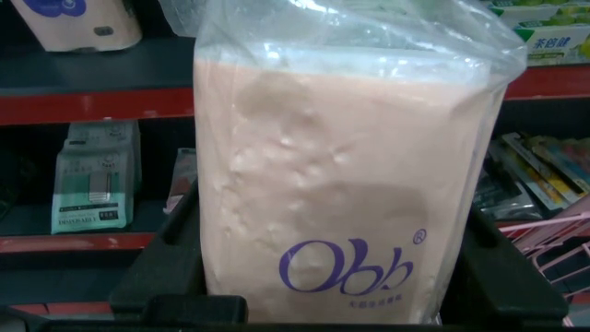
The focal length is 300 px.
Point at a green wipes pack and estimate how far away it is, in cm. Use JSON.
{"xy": [93, 192], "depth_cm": 74.5}
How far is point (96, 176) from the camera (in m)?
0.76
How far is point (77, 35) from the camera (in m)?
0.47
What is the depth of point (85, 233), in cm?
74.0
